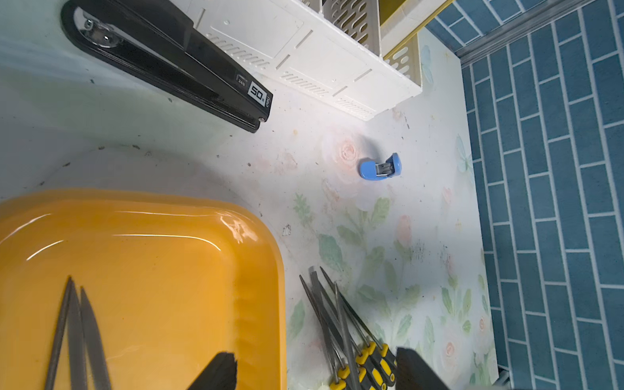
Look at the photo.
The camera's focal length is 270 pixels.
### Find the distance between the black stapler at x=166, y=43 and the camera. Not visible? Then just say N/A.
7.3 inches.

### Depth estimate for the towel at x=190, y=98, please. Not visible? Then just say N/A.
N/A

